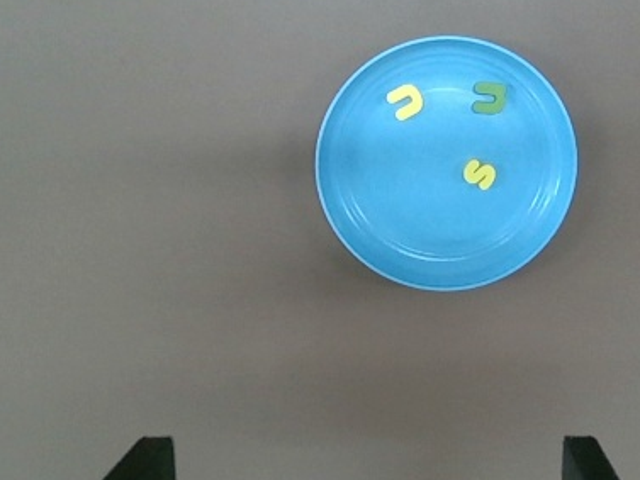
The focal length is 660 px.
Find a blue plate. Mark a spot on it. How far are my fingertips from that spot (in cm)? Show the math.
Where the fingertips would meet: at (371, 451), depth: about 16.4 cm
Blue plate: at (447, 145), depth: about 51.2 cm
Forward = object depth - fingertip depth = 51.2 - 16.4 = 34.8 cm
Right of the fingertips: about 3.7 cm
Down from the fingertips: about -10.7 cm
Total distance = sqrt(forward^2 + right^2 + down^2) = sqrt(34.8^2 + 3.7^2 + (-10.7)^2) = 36.6 cm
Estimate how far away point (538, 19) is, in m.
0.492
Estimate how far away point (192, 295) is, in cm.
54.9
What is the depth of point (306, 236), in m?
0.536
